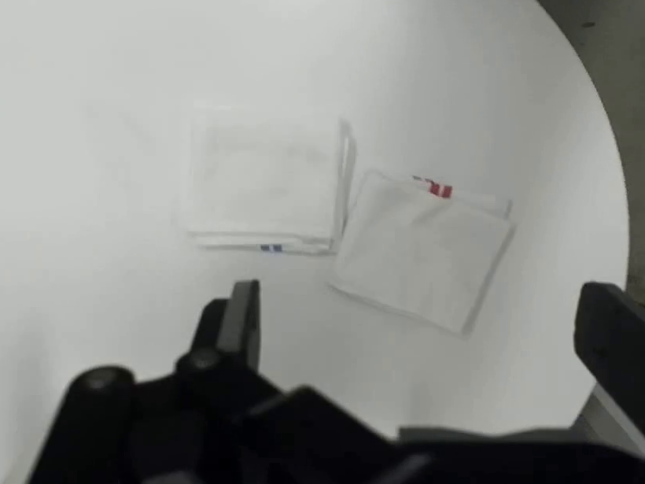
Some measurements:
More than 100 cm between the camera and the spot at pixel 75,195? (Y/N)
N
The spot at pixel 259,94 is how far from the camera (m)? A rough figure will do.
0.61 m
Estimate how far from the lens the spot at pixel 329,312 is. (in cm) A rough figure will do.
69 cm
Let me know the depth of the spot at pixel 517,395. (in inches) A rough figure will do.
29 in
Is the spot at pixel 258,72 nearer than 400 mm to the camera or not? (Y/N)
N
